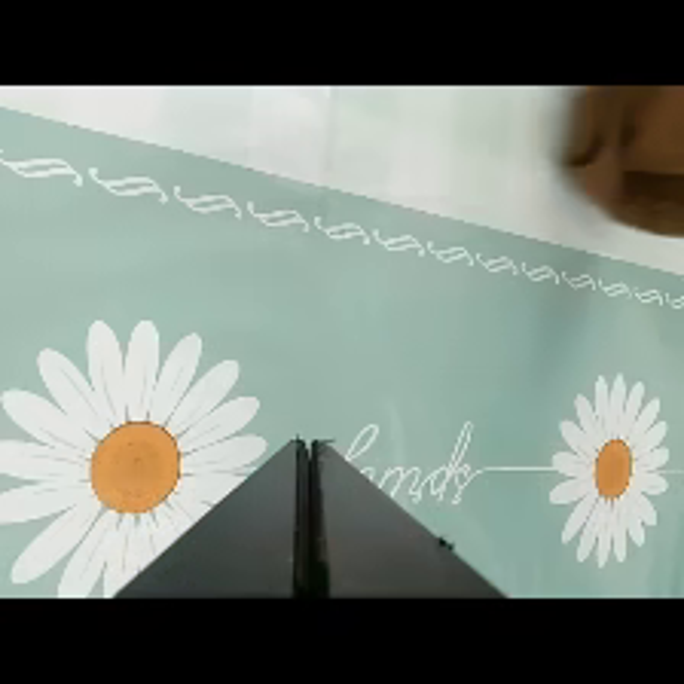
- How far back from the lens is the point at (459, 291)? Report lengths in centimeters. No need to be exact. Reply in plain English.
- 39 centimetres from the camera.
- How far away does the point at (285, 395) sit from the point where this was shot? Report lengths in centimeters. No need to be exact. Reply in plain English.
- 34 centimetres or so.
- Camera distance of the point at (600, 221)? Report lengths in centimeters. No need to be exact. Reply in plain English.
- About 45 centimetres.
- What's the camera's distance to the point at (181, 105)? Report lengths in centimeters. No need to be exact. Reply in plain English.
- Approximately 31 centimetres.
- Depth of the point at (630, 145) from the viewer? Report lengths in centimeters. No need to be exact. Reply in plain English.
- Roughly 44 centimetres from the viewpoint.
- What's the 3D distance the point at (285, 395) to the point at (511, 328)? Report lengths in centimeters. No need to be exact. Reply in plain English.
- The distance is about 15 centimetres.
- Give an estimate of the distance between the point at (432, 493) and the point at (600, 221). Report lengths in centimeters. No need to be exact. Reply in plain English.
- 20 centimetres or so.
